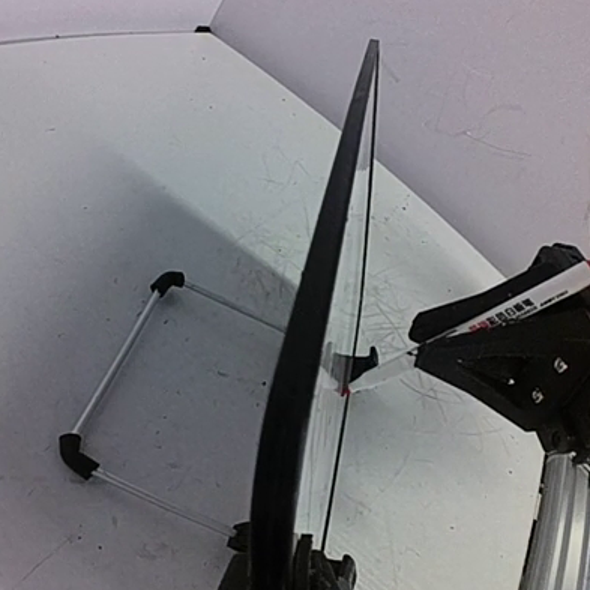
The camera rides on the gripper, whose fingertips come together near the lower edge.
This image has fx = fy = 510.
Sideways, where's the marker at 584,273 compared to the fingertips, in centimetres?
12.4 to the right
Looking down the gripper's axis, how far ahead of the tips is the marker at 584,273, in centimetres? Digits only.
11.3
